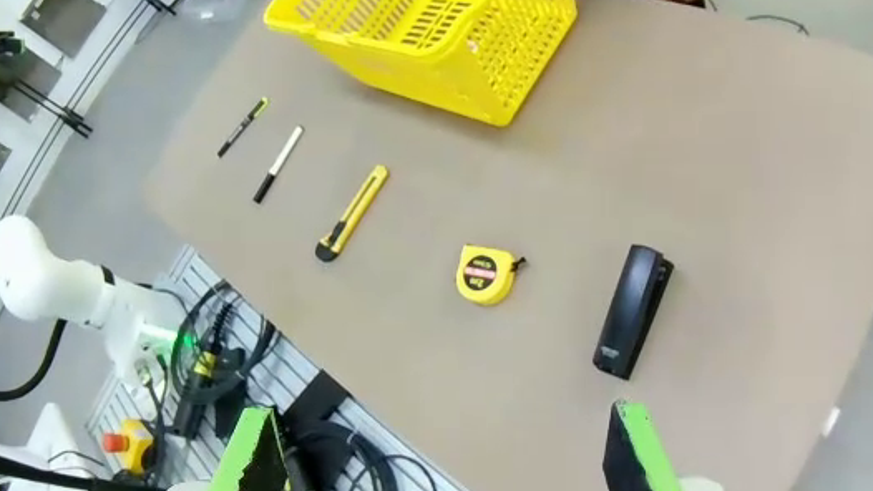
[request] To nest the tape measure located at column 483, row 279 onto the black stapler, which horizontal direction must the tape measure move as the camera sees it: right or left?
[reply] Right
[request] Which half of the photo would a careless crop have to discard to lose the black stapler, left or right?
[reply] Right
